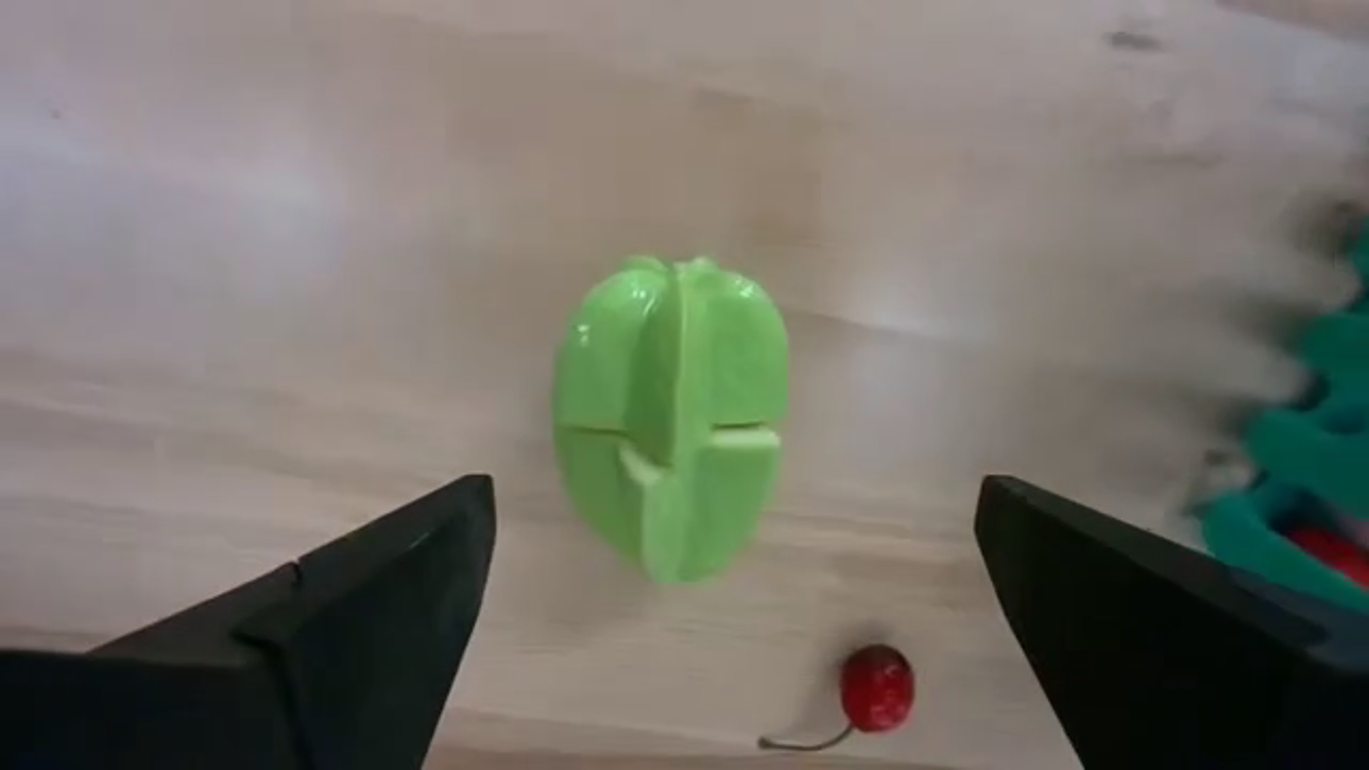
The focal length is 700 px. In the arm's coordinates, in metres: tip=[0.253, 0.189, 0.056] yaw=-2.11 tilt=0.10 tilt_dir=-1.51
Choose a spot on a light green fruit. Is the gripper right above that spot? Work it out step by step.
Light green fruit: pixel (668, 413)
Going straight down, the gripper lands at: (726, 441)
Gap right in the picture ~ -0.011 m
Gap up in the picture ~ 0.007 m
Picture right, in the arm's axes = (cos(yaw), sin(yaw)) = (cos(-2.11), sin(-2.11)) = (-0.513, -0.858)
Picture up, in the arm's axes = (-sin(yaw), cos(yaw)) = (0.858, -0.513)
Move = gap right * picture right + gap up * picture up = -0.011 * (-0.513, -0.858) + 0.007 * (0.858, -0.513) = (0.012, 0.006) m
Goal = tip + move = (0.253, 0.189) + (0.012, 0.006) = (0.265, 0.195) m
Distance to move = sqrt(0.012**2 + 0.006**2) = 0.013 m
Lined up (within 0.02 m)? 0.013 < 0.02, so yes
